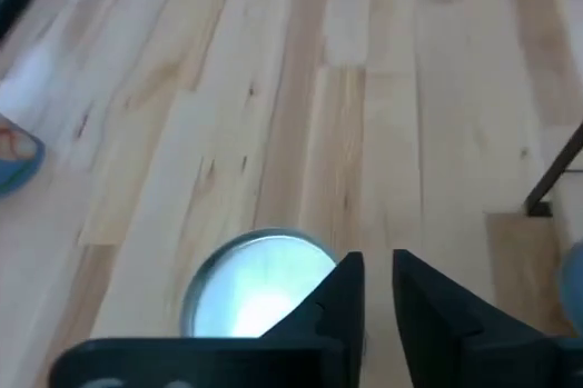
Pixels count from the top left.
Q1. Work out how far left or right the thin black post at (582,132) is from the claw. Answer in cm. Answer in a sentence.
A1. Laterally, the thin black post at (582,132) lies away from the gripper tips by 10.7cm to the right.

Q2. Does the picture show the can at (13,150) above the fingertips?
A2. Yes.

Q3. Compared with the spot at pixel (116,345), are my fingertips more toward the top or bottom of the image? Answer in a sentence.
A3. The fingertips are closer to the top edge than the spot at pixel (116,345).

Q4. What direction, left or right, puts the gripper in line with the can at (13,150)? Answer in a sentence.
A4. Horizontally, the can at (13,150) is offset from the gripper to the left.

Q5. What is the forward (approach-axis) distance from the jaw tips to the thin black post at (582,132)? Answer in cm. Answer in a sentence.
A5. Ignoring sideways offset, the thin black post at (582,132) is ahead of the fingertips along the gripper's pointing direction by 8.1cm.

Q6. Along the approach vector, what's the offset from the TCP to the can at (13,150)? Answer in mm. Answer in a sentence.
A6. Measured along the approach axis, the fingertips are short of the can at (13,150) by 185mm.

